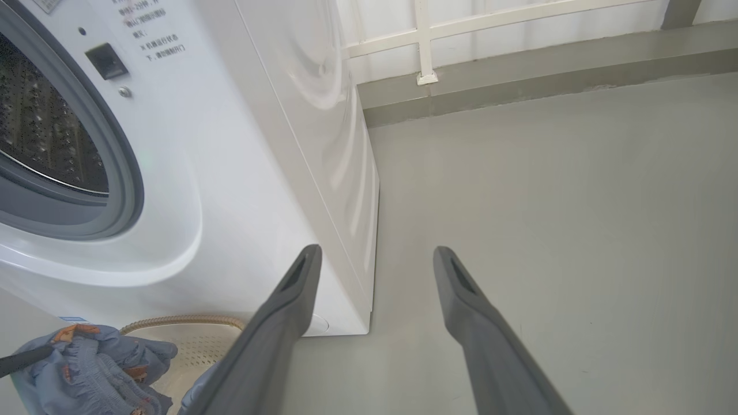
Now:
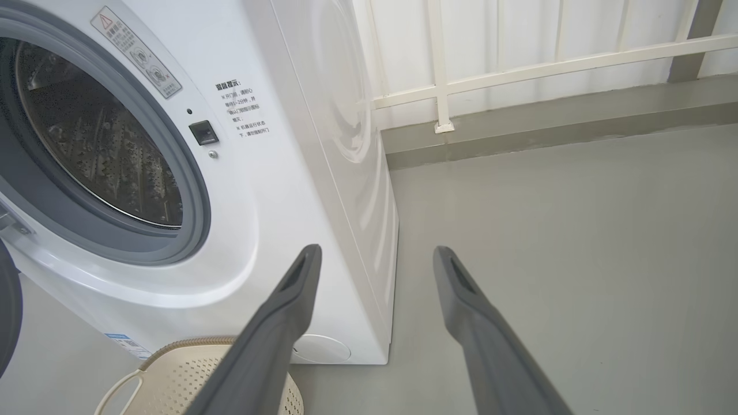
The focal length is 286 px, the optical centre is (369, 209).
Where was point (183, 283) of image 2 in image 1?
[128, 259]
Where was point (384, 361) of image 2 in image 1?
[365, 331]
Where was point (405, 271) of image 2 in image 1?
[386, 234]
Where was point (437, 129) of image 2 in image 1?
[419, 80]
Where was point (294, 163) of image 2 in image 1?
[228, 99]
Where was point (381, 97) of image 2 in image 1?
[356, 43]
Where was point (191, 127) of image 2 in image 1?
[89, 54]
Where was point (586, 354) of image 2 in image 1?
[576, 314]
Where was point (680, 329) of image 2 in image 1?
[671, 286]
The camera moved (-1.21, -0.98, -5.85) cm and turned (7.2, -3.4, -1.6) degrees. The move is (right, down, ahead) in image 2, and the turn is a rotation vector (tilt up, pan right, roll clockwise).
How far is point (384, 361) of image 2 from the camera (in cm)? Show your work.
Match in image 1: (365, 331)
Lens distortion: small
Corrected for the turn = (365, 331) rotated by (-7.2, 3.4, 1.6) degrees = (378, 376)
Shift in y = 376 - 361 = 15 px
Pixels from centre = 376 - 209 = 167 px
Depth = (focal length * move down - pixels from centre * move ahead) / shift = (286 * (-0.98) - 167 * (-5.85)) / 15 = (-280.28 - (-976.95)) / 15 = 696.67 / 15 = 46.4 cm
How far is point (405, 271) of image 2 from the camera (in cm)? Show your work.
Match in image 1: (386, 234)
Lens distortion: small
Corrected for the turn = (386, 234) rotated by (-7.2, 3.4, 1.6) degrees = (402, 272)
Shift in x = 402 - 405 = -3 px, too small to triangulate
Depth by eye ~ 66.8 cm
